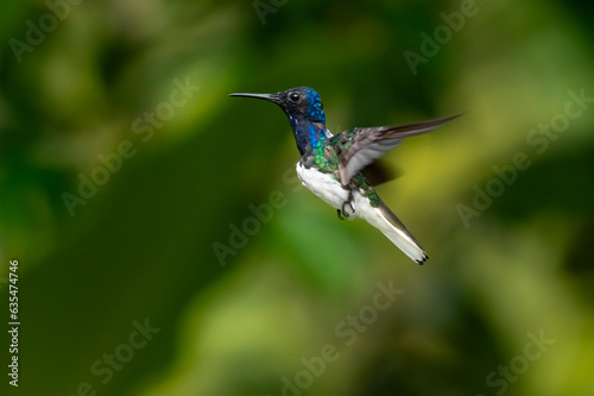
Find the distance between the hummingbird seen at 346,161 and the camera. Reply in plain English. About 16.3 inches from the camera.
Along the viewing direction, how far away is the point at 314,123? Reply in plain English. The point at 314,123 sits about 17.2 inches away.
Estimate the camera's range to the point at 314,115. Reply in plain English. I'd estimate 17.2 inches.
